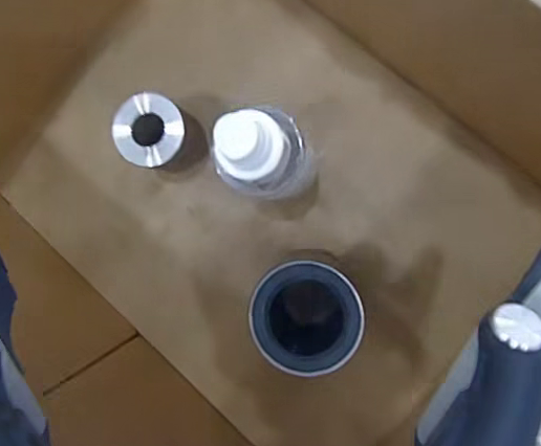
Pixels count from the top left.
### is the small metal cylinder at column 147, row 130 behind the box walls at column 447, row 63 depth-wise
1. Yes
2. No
1.

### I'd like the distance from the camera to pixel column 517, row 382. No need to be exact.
3 inches

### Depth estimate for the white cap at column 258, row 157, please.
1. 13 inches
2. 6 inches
2.

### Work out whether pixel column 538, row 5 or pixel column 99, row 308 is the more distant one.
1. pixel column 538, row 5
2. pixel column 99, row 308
2.

